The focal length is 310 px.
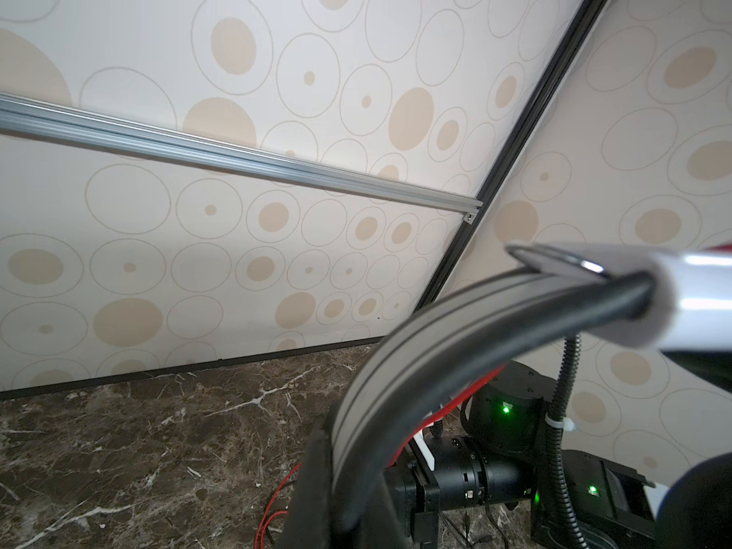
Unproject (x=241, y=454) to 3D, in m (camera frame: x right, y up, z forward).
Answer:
(-0.218, -0.292, 0.515)

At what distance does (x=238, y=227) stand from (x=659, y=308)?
56.0 centimetres

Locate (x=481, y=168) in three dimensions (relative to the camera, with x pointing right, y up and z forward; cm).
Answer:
(28.1, 24.6, 79.3)

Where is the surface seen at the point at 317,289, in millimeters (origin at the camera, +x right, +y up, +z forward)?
(-120, -33, 727)

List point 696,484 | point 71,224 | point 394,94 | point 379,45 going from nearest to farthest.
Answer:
point 696,484
point 71,224
point 379,45
point 394,94

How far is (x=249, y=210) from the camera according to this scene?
1.735 feet

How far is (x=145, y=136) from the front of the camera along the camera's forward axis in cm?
36.2

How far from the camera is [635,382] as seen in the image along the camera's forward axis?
635 mm

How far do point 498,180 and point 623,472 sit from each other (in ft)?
2.15

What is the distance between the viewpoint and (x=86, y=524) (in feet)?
1.21

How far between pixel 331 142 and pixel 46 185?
1.335ft

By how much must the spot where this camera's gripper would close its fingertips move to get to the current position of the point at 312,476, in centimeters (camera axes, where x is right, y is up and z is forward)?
(-0.2, 0.8, -2.5)

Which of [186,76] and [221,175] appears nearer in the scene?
[186,76]

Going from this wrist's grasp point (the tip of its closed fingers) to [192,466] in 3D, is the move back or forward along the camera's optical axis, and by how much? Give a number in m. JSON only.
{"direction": "back", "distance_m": 0.018}

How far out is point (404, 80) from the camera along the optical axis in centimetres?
54.9

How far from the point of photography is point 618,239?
2.134 ft

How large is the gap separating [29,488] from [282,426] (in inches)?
14.12

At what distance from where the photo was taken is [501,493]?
0.07 meters

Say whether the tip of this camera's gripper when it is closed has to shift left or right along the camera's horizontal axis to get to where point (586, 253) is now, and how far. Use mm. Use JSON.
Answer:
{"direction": "right", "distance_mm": 54}

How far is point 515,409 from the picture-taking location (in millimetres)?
267

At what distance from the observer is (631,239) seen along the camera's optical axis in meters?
0.64

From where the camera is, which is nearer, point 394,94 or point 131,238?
point 131,238

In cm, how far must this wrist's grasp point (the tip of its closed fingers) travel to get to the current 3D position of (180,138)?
43.5

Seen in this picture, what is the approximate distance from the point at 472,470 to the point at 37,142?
1.733 feet

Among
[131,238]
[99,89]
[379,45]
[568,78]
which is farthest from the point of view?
[568,78]

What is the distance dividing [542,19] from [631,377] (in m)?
0.67
